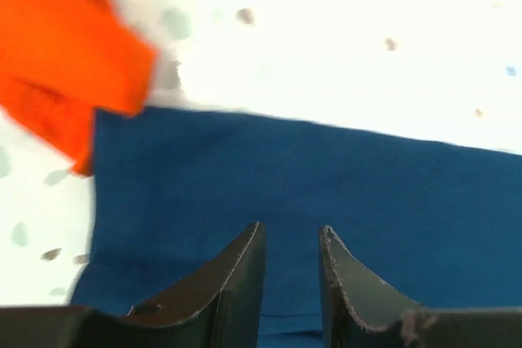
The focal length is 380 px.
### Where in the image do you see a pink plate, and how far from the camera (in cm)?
not in the image

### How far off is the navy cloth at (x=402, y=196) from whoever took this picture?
21 cm

